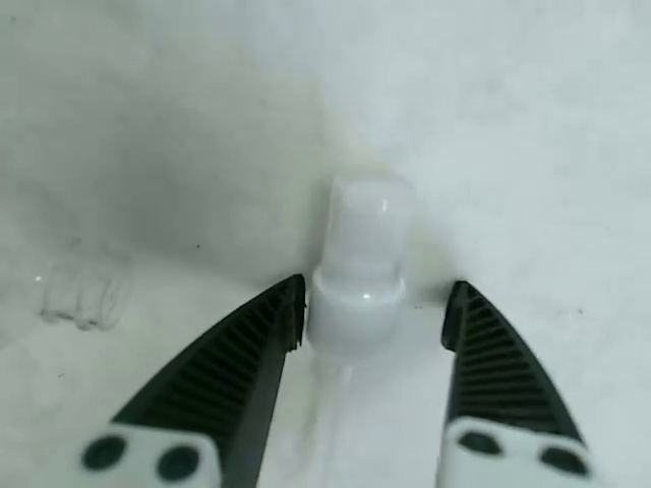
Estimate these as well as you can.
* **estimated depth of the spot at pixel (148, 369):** 6.4 in.
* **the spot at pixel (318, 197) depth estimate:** 5.1 in.
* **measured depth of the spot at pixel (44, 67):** 4.6 in.
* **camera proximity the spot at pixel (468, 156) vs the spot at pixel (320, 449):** The spot at pixel (468, 156).
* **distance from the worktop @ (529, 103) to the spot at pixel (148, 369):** 5.8 in.
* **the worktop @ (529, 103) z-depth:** 4.5 in.
